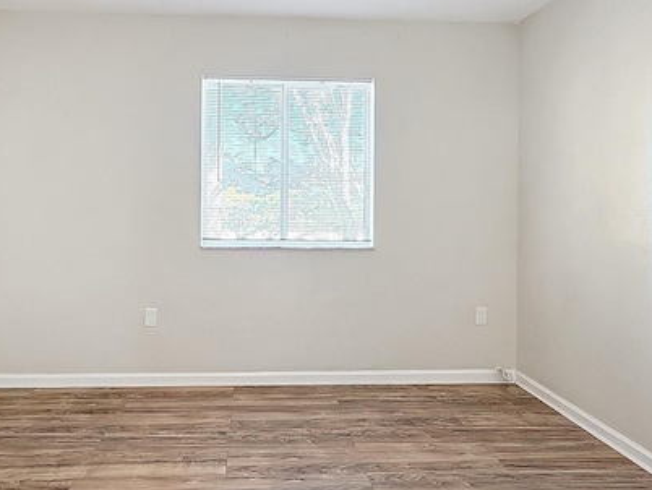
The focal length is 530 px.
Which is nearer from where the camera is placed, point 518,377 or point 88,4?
point 88,4

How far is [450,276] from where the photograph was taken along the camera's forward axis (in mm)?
3875

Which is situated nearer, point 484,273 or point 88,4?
point 88,4

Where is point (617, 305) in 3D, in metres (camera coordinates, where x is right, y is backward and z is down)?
(1.49, -2.96, 0.30)

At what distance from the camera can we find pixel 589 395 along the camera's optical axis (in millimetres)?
3204

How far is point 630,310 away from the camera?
287 centimetres

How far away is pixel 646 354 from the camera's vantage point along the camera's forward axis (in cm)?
277

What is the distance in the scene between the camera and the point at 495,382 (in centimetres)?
396

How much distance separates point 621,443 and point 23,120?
3.99m

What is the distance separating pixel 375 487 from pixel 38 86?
10.3 ft

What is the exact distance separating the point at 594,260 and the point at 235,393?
2299 millimetres

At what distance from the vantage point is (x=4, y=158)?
3.33m

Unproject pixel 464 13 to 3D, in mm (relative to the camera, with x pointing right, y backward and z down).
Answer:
(917, -3565, -1553)

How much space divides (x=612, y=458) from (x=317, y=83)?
2.74 meters

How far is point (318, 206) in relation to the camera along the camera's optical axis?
3.74 meters

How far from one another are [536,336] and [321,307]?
1.42m

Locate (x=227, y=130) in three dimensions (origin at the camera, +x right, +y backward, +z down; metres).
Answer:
(-0.69, -3.58, -0.80)

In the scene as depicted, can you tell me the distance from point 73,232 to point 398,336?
2.36 metres

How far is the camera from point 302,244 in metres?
3.71

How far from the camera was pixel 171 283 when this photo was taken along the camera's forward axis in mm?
3582

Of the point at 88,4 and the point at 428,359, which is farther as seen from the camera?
the point at 428,359
